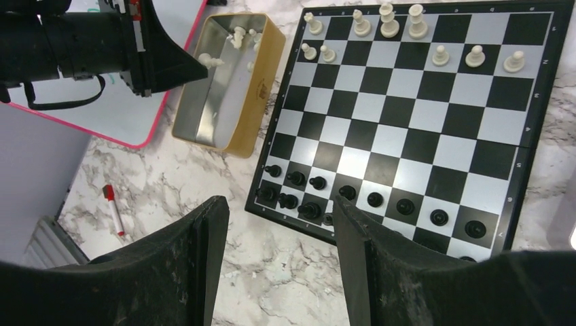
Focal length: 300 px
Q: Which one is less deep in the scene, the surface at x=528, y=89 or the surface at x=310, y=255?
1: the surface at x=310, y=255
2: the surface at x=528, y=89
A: 2
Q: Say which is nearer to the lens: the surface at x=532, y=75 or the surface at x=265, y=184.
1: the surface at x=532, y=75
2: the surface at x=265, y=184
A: 1
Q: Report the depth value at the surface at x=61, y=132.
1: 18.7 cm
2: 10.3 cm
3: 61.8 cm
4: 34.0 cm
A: 3
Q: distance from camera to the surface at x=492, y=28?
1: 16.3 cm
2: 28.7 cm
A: 2
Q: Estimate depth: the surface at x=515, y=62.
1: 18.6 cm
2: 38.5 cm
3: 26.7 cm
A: 3
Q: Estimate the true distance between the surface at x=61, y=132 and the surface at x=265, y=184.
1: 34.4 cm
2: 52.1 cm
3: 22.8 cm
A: 2
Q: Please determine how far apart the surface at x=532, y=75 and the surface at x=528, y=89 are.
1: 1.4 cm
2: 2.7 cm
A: 1
